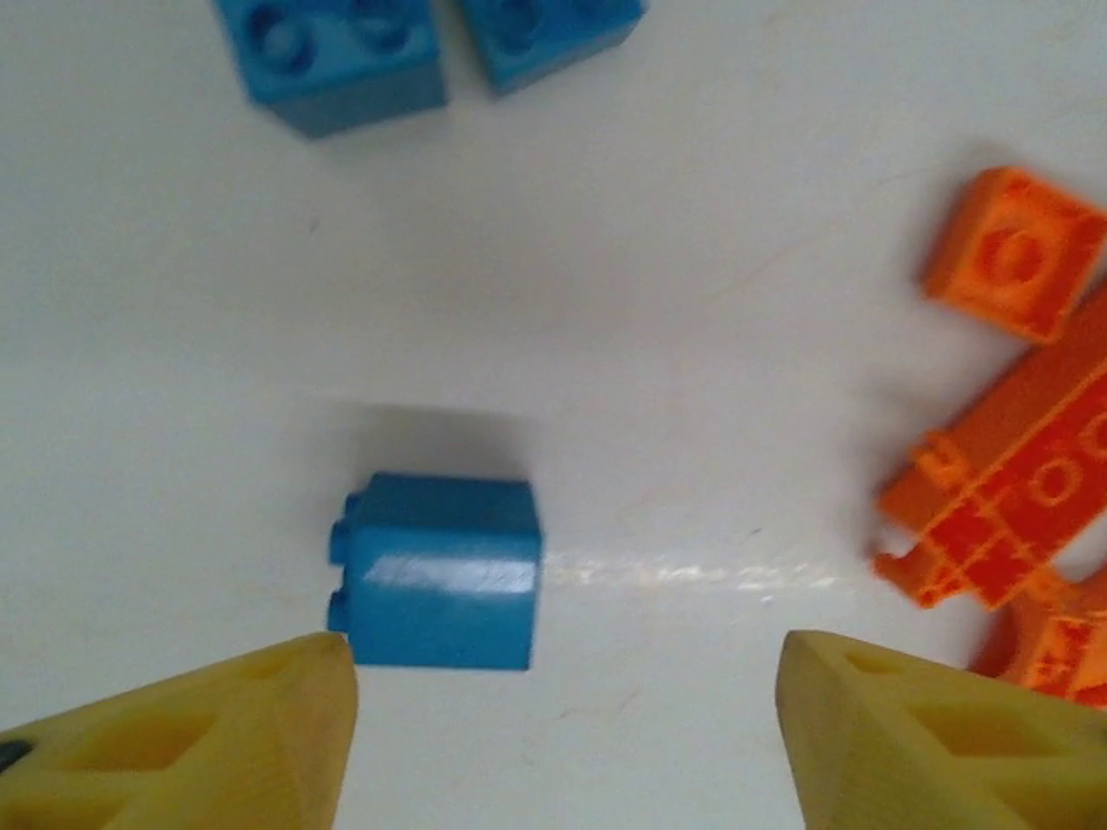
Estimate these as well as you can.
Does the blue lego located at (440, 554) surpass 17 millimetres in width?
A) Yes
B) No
A
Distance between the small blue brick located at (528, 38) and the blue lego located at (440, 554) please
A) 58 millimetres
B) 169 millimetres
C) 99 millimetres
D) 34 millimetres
C
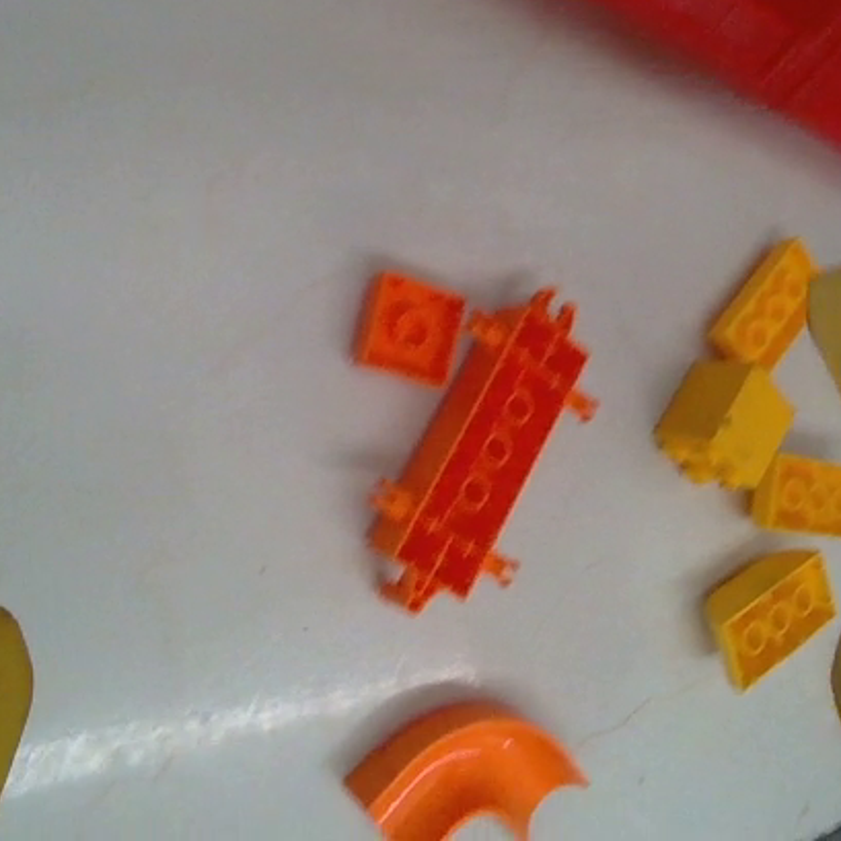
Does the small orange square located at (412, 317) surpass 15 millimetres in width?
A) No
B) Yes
B
